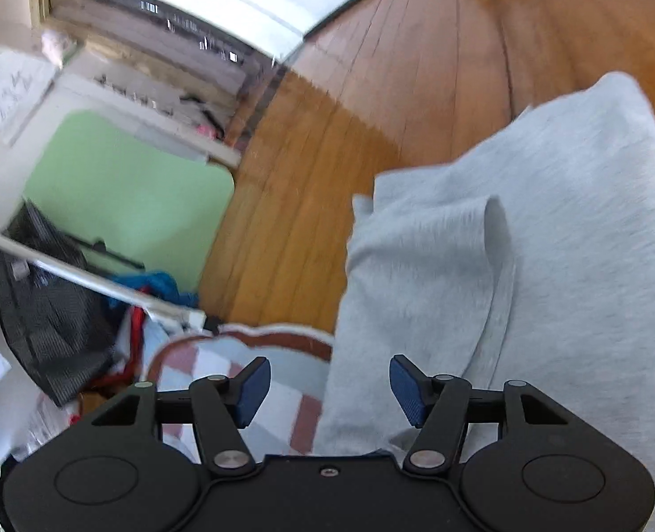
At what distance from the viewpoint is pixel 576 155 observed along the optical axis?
0.501ft

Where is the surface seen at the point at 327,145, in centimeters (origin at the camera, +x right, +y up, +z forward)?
(0.0, 20.2, 53.3)

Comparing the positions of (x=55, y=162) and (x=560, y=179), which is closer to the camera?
(x=560, y=179)

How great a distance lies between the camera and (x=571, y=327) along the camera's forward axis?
0.426ft

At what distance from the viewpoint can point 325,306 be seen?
1.174 feet

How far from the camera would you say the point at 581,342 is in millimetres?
122

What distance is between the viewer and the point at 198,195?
868mm

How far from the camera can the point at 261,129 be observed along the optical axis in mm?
1030

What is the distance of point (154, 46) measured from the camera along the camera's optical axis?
179.2 cm

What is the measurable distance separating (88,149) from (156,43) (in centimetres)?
182.0

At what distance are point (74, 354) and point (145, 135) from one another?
63.1cm

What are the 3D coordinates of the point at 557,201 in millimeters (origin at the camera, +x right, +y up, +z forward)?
(134, 40, 158)

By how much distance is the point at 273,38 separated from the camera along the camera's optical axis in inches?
52.12

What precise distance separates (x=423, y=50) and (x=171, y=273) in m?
0.753

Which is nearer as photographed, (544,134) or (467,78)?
(544,134)

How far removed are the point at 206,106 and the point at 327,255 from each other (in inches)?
90.02

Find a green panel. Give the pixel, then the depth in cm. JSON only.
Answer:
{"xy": [124, 194], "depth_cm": 74.4}

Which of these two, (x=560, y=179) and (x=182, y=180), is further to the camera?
(x=182, y=180)
